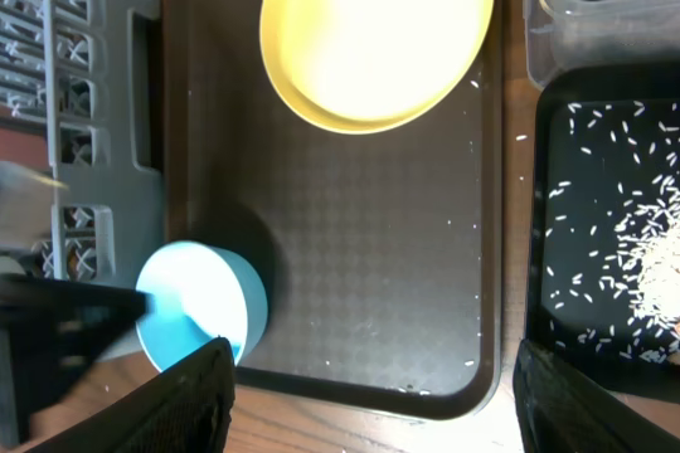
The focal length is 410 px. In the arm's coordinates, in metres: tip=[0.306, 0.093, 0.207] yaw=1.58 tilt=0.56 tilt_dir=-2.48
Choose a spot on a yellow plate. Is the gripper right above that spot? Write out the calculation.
Yellow plate: at (368, 58)
Where the gripper would land: (475, 277)
Gap right in the image ≈ -0.081 m
Gap up in the image ≈ 0.168 m
Image right, in the arm's axes = (cos(yaw), sin(yaw)) = (cos(1.58), sin(1.58)) = (-0.009, 1.000)
Image up, in the arm's axes = (-sin(yaw), cos(yaw)) = (-1.000, -0.009)
Move = gap right × image right + gap up × image up = -0.081 × (-0.009, 1.000) + 0.168 × (-1.000, -0.009) = (-0.167, -0.083) m
New position = tip + move = (0.306, 0.093) + (-0.167, -0.083) = (0.139, 0.010) m
Length of the move = √((-0.167)² + (-0.083)²) = 0.186 m
Lined up (within 0.02 m)? 0.186 ≥ 0.02, so no
